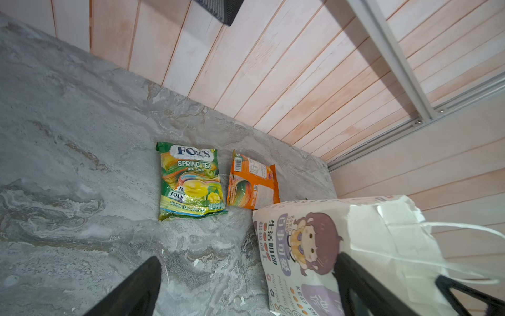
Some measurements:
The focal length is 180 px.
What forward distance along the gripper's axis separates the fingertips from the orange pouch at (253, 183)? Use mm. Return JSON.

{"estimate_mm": 302}

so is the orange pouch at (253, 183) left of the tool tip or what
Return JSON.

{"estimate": false}

